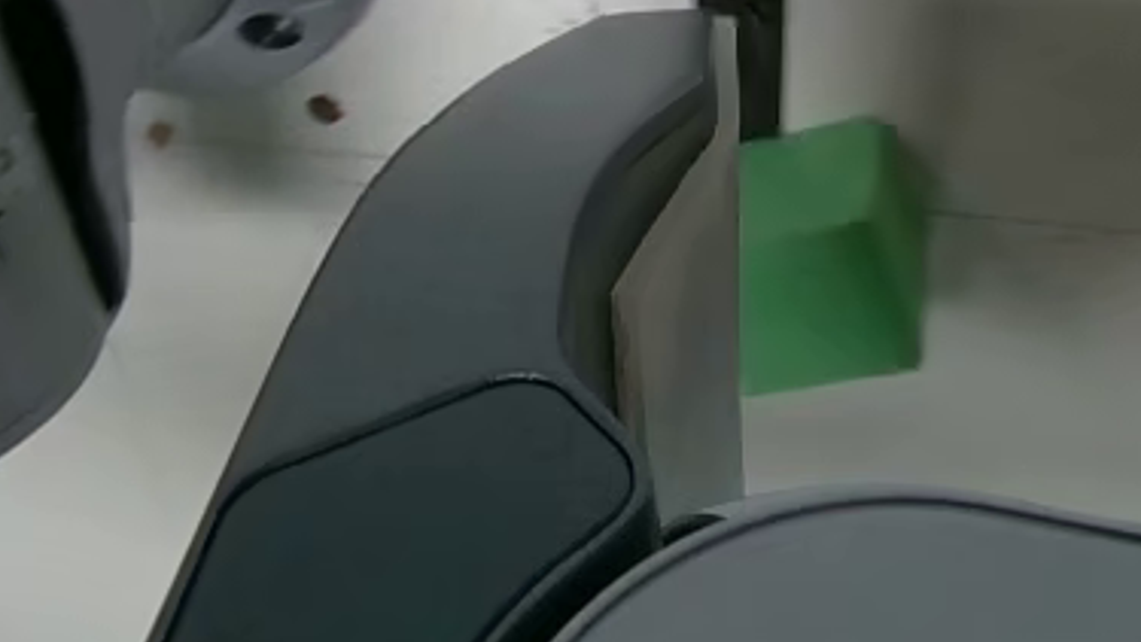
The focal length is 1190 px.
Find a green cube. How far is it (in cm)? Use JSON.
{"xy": [835, 211], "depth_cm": 23.2}
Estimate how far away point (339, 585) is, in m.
0.07
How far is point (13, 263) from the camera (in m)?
0.18
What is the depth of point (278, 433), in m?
0.07
